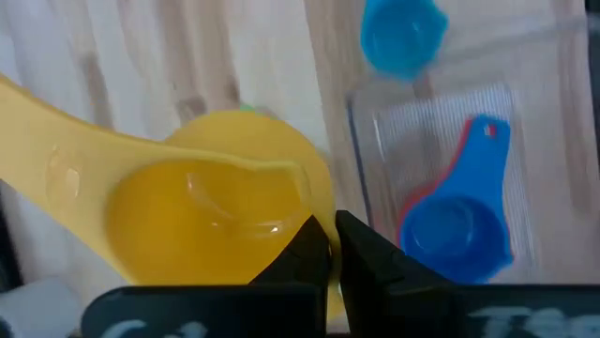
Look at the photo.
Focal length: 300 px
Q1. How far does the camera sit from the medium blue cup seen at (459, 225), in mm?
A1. 275 mm, roughly.

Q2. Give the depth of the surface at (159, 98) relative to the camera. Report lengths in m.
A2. Somewhere near 0.359 m.

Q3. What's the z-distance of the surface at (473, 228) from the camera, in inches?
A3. The camera is 10.5 in from the surface at (473, 228).

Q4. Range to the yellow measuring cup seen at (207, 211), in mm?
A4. The camera is 132 mm from the yellow measuring cup seen at (207, 211).

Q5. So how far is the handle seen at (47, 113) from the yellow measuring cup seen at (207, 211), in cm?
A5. 6.5 cm

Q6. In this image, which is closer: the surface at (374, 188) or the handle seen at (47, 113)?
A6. The handle seen at (47, 113) sits closer.

